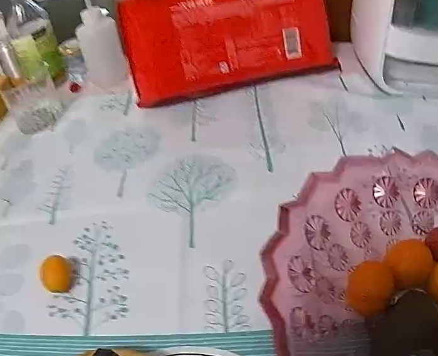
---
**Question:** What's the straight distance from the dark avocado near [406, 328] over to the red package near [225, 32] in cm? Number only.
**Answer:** 40.8

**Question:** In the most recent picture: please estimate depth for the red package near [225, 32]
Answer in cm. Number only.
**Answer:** 48.5

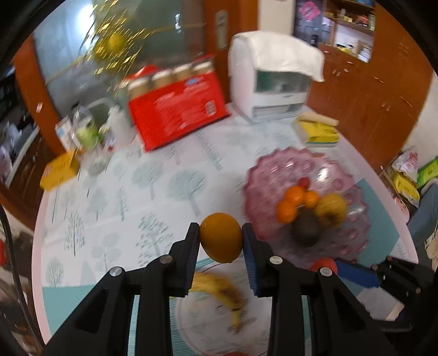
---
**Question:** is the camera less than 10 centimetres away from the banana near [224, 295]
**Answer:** No

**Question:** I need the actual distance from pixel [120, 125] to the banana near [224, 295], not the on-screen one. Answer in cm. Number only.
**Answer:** 51.2

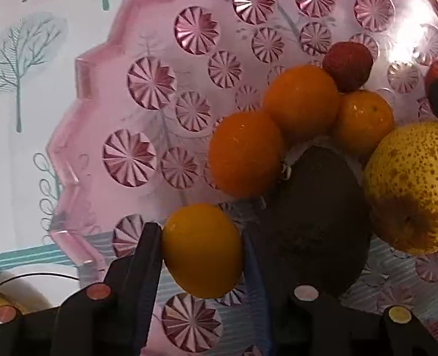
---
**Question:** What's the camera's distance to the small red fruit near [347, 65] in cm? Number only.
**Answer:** 16.6

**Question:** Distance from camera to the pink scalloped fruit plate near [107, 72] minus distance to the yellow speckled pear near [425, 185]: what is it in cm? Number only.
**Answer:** 2.6

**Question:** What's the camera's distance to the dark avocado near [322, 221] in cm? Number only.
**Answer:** 13.5

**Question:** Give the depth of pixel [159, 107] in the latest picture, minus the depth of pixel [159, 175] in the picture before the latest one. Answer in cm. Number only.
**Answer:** -23.2

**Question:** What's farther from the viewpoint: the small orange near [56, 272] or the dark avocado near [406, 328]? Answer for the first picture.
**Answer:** small orange

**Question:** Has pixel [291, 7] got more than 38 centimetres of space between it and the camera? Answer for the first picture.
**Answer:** Yes

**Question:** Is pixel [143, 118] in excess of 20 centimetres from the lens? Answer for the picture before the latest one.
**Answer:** Yes

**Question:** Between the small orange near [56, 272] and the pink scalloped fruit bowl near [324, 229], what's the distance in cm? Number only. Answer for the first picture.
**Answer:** 24.8

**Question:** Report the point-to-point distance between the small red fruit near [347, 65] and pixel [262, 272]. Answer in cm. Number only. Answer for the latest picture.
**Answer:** 13.4

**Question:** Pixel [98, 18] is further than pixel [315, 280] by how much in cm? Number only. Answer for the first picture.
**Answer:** 24.3

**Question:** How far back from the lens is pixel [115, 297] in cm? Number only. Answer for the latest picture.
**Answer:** 7.8

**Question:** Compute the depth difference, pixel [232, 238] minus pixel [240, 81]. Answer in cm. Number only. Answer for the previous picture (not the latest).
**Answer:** -33.2

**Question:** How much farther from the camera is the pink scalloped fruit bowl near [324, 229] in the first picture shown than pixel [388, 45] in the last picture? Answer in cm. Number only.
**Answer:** 13.4

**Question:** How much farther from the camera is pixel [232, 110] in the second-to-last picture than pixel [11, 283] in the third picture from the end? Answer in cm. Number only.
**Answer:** 21.2

